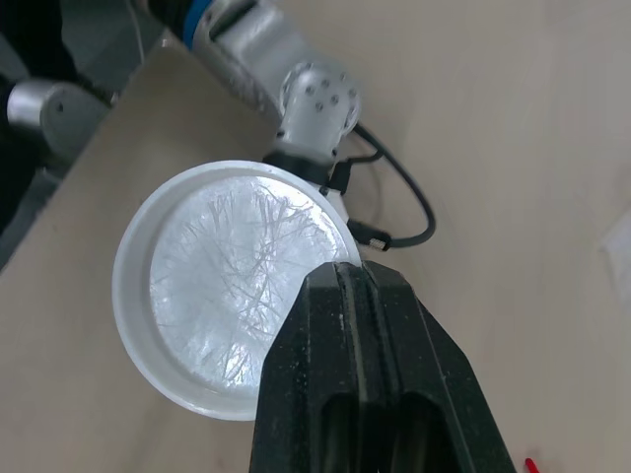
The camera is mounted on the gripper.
- the lid at (233, 320) distance to camera (cm): 10.8
- farther one between the point at (245, 186) and the point at (450, 356): point at (245, 186)
- the point at (339, 178) observed depth (cm): 26.5
- depth of the point at (246, 363) (cm): 10.7
- the point at (258, 210) distance from lens (cm): 10.8
- the point at (294, 196) distance to camera (cm): 10.8
- the point at (355, 121) camera range (cm): 26.2
- direct distance the point at (339, 178)–the lid at (233, 320) (cm): 17.4
